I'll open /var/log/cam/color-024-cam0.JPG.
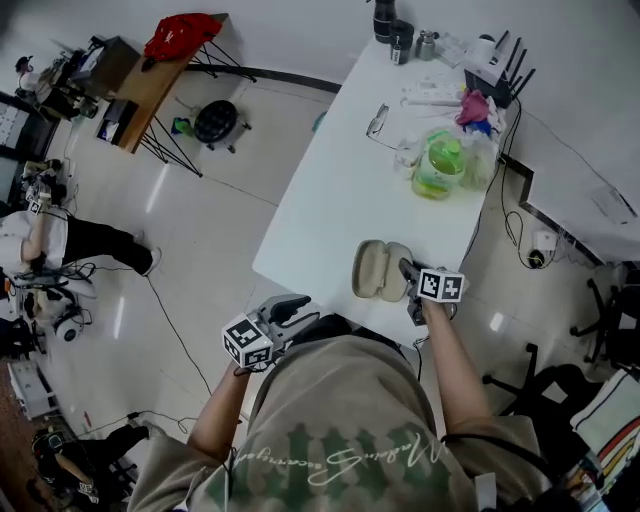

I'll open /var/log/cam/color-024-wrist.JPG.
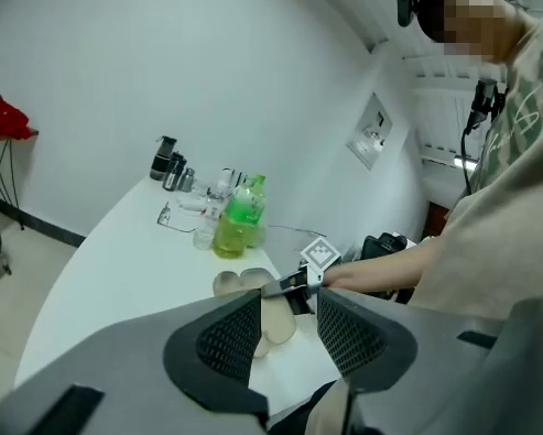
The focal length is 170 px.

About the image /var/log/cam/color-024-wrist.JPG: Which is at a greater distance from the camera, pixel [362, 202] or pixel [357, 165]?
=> Looks like pixel [362, 202].
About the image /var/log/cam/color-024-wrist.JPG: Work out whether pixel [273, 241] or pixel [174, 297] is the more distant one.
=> Looks like pixel [273, 241].
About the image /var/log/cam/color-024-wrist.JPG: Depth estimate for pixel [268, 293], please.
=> Close to 0.33 m.
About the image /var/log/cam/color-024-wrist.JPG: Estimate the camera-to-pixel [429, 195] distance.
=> Its depth is about 3.15 m.
